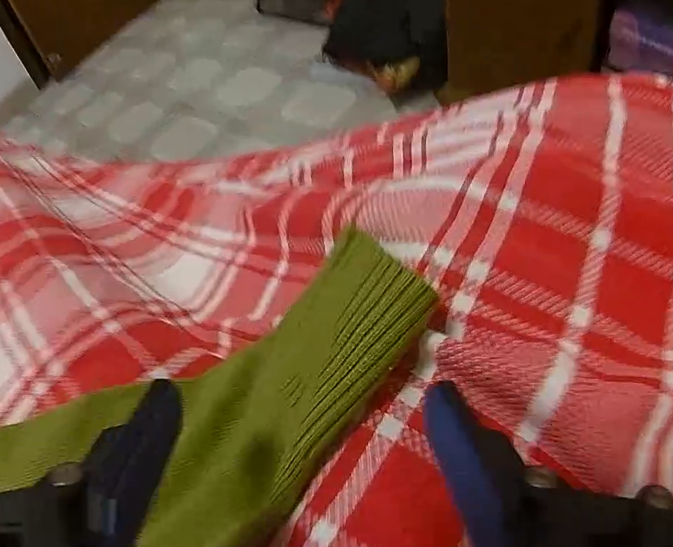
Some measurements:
The camera sees the point at 469,215 at a depth of 17.2 centimeters.
Going straight from the point at 493,363 to the point at 176,307 covers 18.3 centimeters.
The camera is separated from the point at 325,219 by 23.4 centimeters.
From where the picture was taken, the point at 493,363 is about 13.2 centimeters away.
